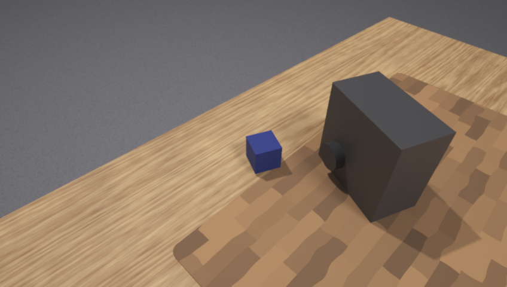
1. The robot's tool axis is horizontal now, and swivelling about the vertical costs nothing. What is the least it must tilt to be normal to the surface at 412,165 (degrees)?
0
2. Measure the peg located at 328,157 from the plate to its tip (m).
0.012
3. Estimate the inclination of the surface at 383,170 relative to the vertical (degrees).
0
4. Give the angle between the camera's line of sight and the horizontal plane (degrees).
44
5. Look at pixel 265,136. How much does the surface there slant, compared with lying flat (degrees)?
0
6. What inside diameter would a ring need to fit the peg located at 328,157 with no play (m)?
0.031
